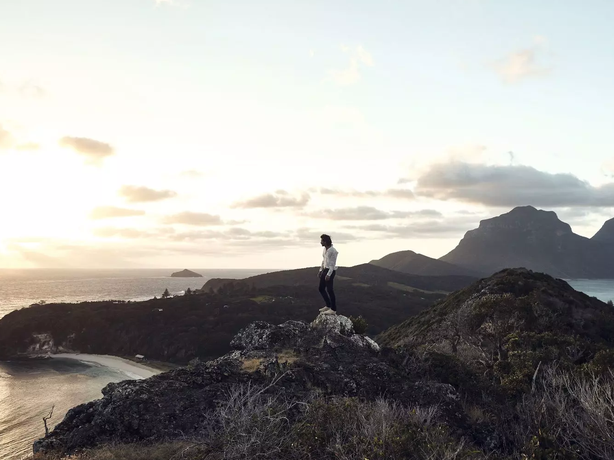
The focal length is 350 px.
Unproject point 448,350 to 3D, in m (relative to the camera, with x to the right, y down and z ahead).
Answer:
(10.98, 9.47, 26.82)

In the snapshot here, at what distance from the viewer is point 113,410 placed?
931 centimetres

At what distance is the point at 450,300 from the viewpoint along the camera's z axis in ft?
150

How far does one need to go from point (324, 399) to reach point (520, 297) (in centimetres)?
2439

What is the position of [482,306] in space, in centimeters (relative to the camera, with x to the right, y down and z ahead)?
(1191, 523, 2332)

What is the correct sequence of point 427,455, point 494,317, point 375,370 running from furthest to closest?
point 494,317
point 375,370
point 427,455

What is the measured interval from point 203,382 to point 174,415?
143cm

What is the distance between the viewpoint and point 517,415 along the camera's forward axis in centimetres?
980

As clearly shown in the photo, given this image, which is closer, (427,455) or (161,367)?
(427,455)

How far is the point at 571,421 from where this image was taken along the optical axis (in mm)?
7823

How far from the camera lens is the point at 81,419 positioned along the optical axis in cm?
942

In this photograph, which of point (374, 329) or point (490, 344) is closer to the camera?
point (490, 344)

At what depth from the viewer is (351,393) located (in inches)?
421

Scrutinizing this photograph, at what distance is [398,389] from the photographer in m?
11.1

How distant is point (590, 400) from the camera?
764 cm

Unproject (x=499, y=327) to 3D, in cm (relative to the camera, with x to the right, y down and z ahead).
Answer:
(1245, 638, 2215)

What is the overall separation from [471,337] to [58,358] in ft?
238

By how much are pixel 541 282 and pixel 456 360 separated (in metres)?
31.9

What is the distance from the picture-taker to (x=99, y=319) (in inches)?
3128

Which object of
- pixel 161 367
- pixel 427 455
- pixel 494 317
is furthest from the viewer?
pixel 161 367

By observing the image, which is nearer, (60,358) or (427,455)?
(427,455)

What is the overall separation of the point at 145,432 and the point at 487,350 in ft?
68.4

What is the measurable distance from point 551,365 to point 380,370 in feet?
21.8
